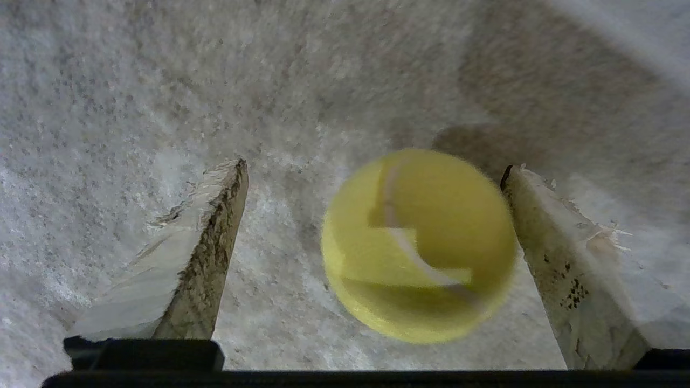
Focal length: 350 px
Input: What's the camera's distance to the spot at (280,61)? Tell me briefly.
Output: The spot at (280,61) appears at a camera distance of 150 millimeters.
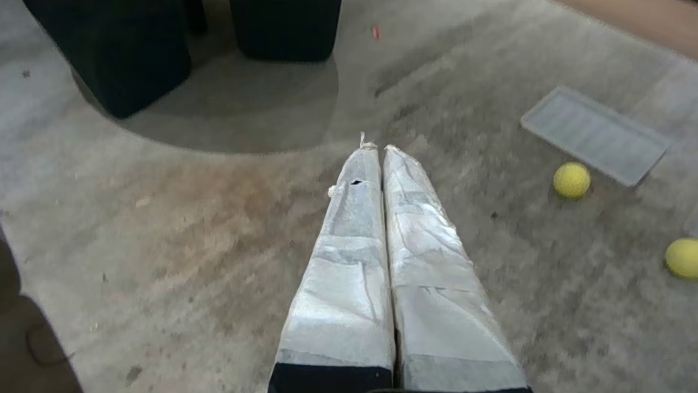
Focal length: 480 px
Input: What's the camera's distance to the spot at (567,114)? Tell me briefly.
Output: The spot at (567,114) appears at a camera distance of 1109 millimeters.
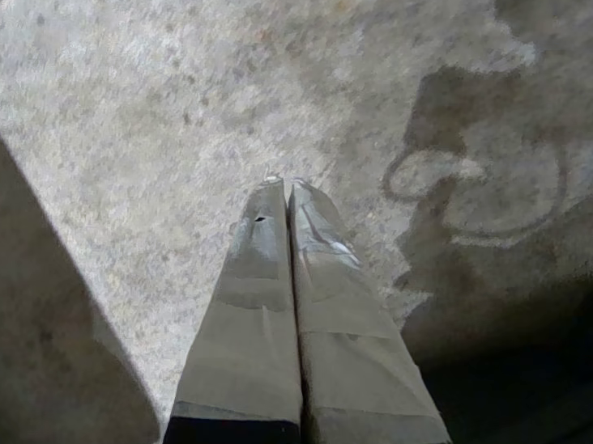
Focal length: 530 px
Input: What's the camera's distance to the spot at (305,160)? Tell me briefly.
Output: The spot at (305,160) appears at a camera distance of 443 millimeters.
